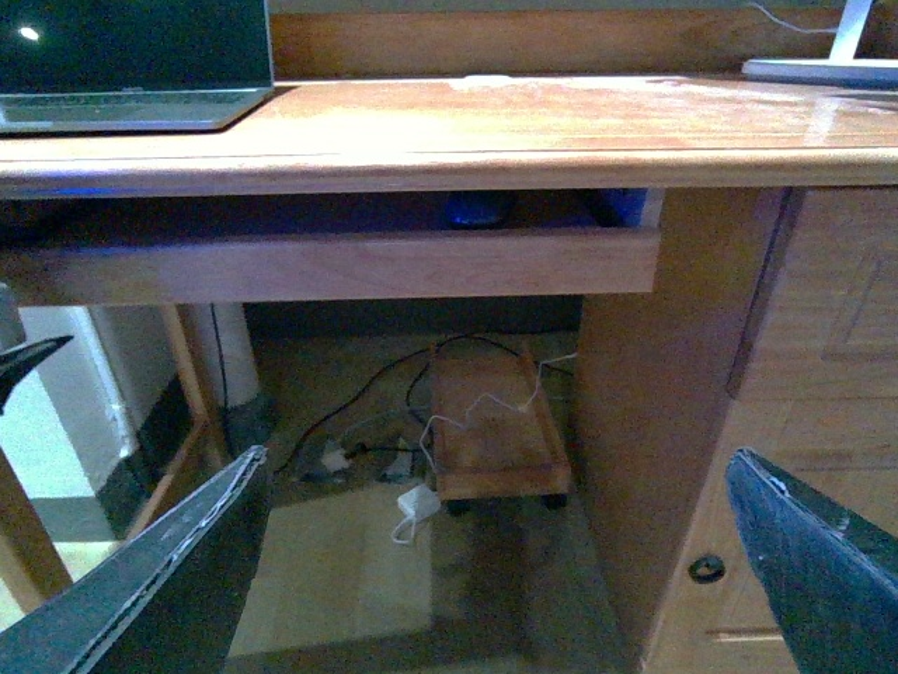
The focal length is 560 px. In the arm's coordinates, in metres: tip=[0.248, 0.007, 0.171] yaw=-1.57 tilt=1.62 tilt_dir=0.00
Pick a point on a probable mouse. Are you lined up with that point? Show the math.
Probable mouse: at (477, 209)
Where the gripper would land, going straight down: (492, 552)
Offset right in the image ≈ 0.011 m (as if seen from straight overhead; perspective puts the point's pixel left of the landing spot)
Offset up in the image ≈ 0.326 m
Image right, in the arm's axes = (cos(yaw), sin(yaw)) = (cos(-1.57), sin(-1.57)) = (0.001, -1.000)
Image up, in the arm's axes = (-sin(yaw), cos(yaw)) = (1.000, 0.001)
Move = offset right × image right + offset up × image up = 0.011 × (0.001, -1.000) + 0.326 × (1.000, 0.001) = (0.326, -0.011) m
Goal = tip + move = (0.248, 0.007) + (0.326, -0.011) = (0.574, -0.004) m
Distance to move = √(0.326² + (-0.011)²) = 0.326 m
Lined up (within 0.02 m)? 0.326 ≥ 0.02, so no
